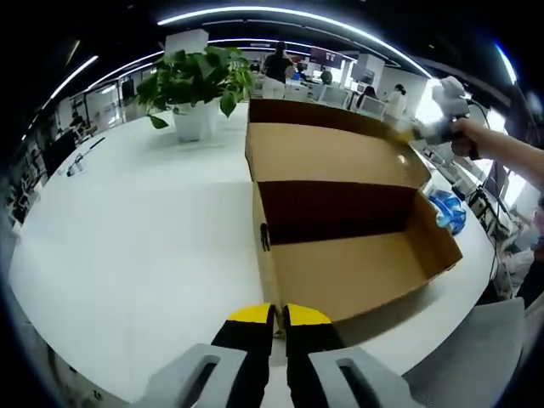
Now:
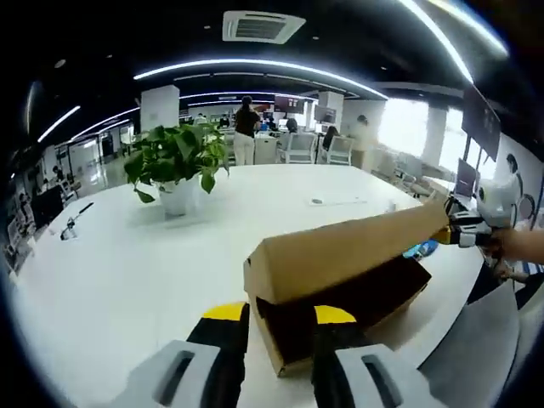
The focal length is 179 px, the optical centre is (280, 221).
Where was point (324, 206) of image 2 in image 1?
hidden
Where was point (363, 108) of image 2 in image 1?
[403, 79]
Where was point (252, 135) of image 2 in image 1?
[283, 81]
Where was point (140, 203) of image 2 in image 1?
[153, 130]
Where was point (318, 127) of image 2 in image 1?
[353, 85]
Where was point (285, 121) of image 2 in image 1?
[319, 72]
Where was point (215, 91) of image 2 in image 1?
[247, 37]
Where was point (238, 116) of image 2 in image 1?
[270, 60]
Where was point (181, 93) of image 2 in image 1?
[210, 38]
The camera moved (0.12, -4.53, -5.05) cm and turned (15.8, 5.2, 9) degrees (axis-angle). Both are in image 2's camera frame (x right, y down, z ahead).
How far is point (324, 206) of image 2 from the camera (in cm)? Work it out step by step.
In image 1: hidden, so can't triangulate
Estimated depth ≈ 62.8 cm
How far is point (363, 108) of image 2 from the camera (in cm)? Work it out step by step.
In image 1: (403, 79)
Lens distortion: too large to triangulate
Estimated depth ≈ 457.5 cm
